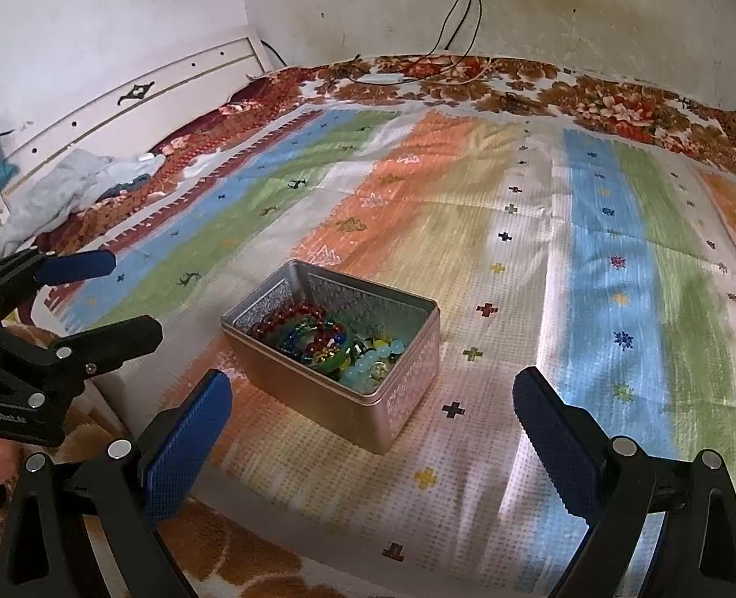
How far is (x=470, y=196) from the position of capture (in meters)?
0.46

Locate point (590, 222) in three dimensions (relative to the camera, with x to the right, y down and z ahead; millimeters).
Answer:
(288, -95, 388)

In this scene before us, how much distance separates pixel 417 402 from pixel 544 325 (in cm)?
13.8

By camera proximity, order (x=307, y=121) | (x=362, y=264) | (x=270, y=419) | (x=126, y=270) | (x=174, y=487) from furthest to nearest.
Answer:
1. (x=307, y=121)
2. (x=126, y=270)
3. (x=362, y=264)
4. (x=270, y=419)
5. (x=174, y=487)

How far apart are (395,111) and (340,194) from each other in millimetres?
409

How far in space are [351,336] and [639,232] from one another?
15.70 inches

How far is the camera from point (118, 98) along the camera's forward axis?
0.76 meters

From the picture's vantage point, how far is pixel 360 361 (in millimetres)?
292

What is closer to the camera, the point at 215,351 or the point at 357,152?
the point at 215,351

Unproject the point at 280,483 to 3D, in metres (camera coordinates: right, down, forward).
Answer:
(-0.061, 0.129, 0.219)

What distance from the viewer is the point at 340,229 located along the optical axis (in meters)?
0.45

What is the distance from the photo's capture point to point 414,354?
0.719 feet

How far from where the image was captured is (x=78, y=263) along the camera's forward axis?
6.71 inches

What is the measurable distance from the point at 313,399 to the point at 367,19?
1.27 m

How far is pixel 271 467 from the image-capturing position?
0.751 feet

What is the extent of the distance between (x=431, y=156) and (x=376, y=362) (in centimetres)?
42.5

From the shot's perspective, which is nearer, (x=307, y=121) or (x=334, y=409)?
(x=334, y=409)

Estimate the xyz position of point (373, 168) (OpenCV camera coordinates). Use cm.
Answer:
(0.9, -21.7, 56.3)

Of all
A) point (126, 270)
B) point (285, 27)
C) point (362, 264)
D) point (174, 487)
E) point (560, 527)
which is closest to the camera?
point (174, 487)

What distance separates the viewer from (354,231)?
0.44 meters

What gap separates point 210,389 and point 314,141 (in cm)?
70.6

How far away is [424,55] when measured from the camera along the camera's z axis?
3.195ft
